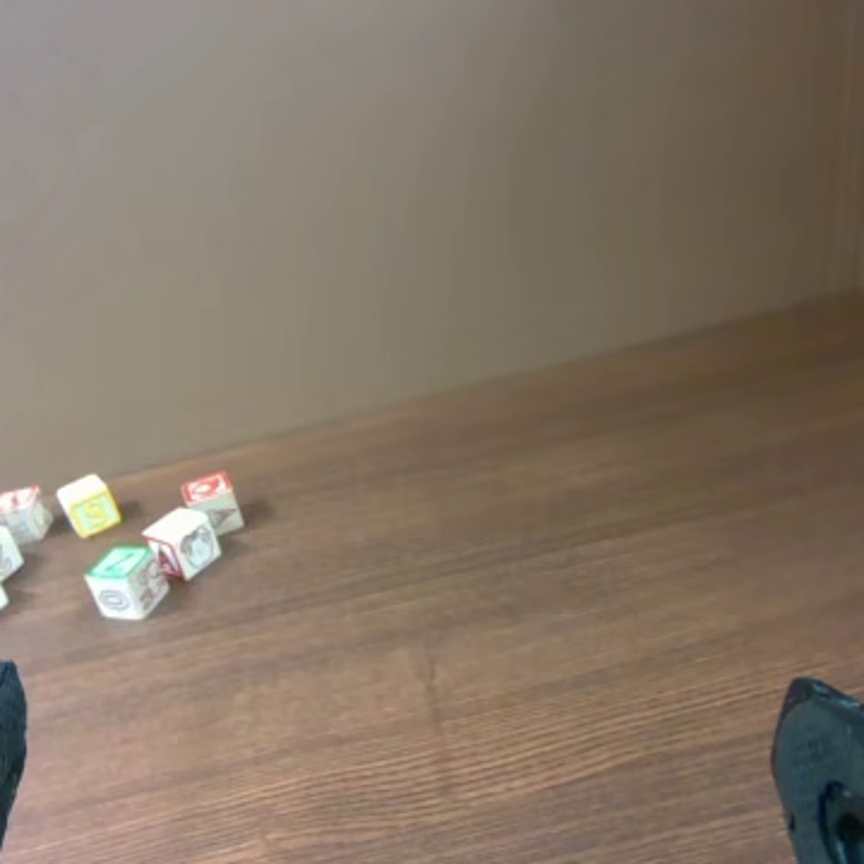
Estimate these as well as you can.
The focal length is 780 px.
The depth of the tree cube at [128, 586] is 43.0 cm.
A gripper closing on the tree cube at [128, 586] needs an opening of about 3.6 cm.
